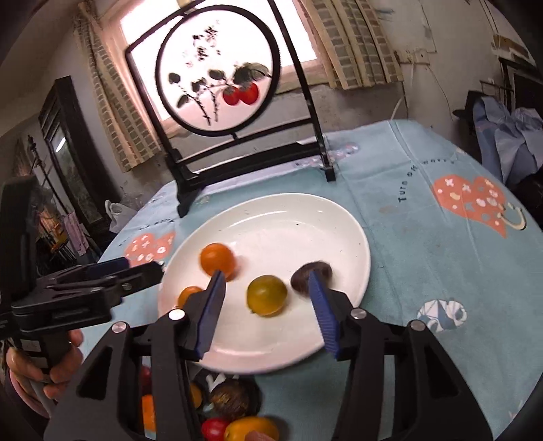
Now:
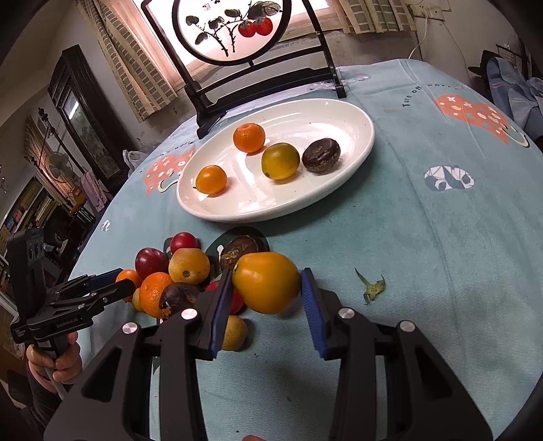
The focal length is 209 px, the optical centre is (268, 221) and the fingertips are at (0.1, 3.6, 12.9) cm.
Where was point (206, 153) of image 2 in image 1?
[186, 255]
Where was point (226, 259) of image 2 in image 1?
[217, 401]
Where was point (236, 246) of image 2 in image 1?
[226, 392]
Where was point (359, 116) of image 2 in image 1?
[353, 229]
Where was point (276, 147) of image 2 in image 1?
[260, 283]
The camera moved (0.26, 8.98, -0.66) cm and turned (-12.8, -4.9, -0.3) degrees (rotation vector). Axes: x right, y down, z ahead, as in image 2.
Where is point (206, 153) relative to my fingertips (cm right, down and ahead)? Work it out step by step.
Same point in image 1: (186, 255)
Lens distortion: too large to triangulate
Depth by eye ~ 31.0 cm
Right of the camera ~ -9.9 cm
Down from the camera ~ -10.8 cm
From the fingertips = (right, down, depth) - fingertips = (-9.9, -10.8, 31.0) - (0.1, 3.6, 12.9) = (-10.0, -14.4, 18.1) cm
Between the fingers? no
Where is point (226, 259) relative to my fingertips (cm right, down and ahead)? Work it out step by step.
Same point in image 1: (217, 401)
Lens distortion: too large to triangulate
Depth by eye ~ 16.4 cm
Right of the camera = (x - centre x) * depth / focal length = (226 - 268) * 16.4 / 209 = -3.3 cm
Down from the camera = (y - centre y) * depth / focal length = (259 - 221) * 16.4 / 209 = 3.0 cm
From the fingertips = (right, down, depth) - fingertips = (-3.3, 3.0, 16.4) - (0.1, 3.6, 12.9) = (-3.4, -0.6, 3.5) cm
Between the fingers? no
